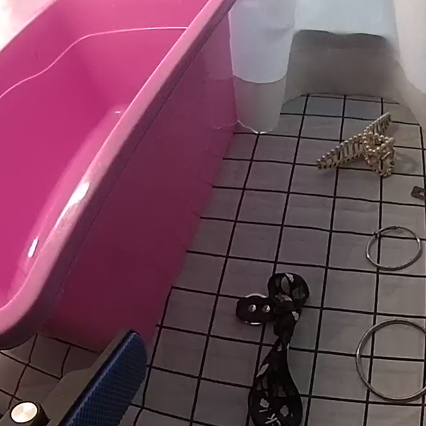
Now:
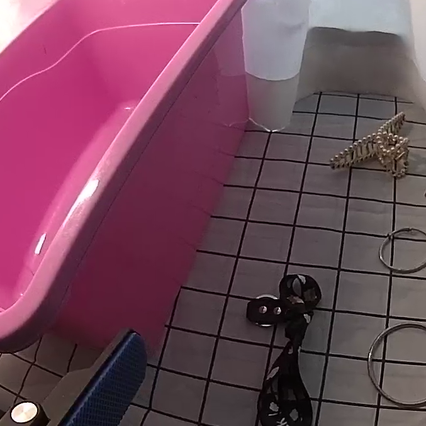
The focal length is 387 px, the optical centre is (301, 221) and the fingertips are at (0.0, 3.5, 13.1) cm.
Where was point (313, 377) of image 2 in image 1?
[302, 374]
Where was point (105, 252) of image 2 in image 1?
[95, 250]
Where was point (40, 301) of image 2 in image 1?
[31, 293]
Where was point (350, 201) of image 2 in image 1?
[337, 201]
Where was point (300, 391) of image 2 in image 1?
[290, 387]
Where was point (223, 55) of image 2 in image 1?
[211, 59]
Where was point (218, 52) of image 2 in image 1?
[206, 56]
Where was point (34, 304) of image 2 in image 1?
[25, 296]
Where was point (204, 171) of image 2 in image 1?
[194, 172]
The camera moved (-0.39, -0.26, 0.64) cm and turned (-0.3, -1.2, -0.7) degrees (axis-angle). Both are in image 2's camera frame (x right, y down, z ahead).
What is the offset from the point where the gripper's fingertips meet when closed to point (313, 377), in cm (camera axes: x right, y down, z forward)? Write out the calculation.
Match in image 1: (302, 374)
Lens distortion: too large to triangulate
Estimated depth ≈ 29.8 cm
Right of the camera ≈ 1.0 cm
Down from the camera ≈ 12.8 cm
Offset = (right, down, depth) − fingertips = (1.0, 12.8, 29.8) − (0.0, 3.5, 13.1) = (1.0, 9.3, 16.7) cm
Between the fingers? no
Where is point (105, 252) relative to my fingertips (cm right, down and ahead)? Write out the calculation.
Match in image 1: (95, 250)
Lens distortion: too large to triangulate
Estimated depth ≈ 20.3 cm
Right of the camera ≈ -11.3 cm
Down from the camera ≈ 1.8 cm
Offset = (right, down, depth) − fingertips = (-11.3, 1.8, 20.3) − (0.0, 3.5, 13.1) = (-11.3, -1.7, 7.2) cm
Between the fingers? no
